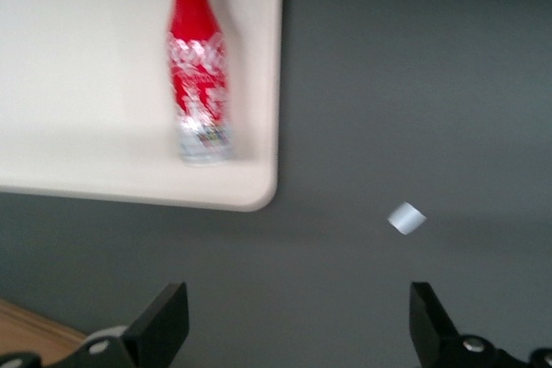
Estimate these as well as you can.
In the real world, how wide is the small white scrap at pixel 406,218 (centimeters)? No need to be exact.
Looks like 3 cm.
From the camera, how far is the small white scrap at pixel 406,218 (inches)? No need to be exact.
It's roughly 16 in from the lens.
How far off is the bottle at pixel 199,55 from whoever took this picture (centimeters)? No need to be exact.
32 cm, roughly.
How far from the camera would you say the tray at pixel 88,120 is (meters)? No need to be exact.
The camera is 0.39 m from the tray at pixel 88,120.
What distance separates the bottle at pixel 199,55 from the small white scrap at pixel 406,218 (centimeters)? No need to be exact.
Approximately 26 cm.
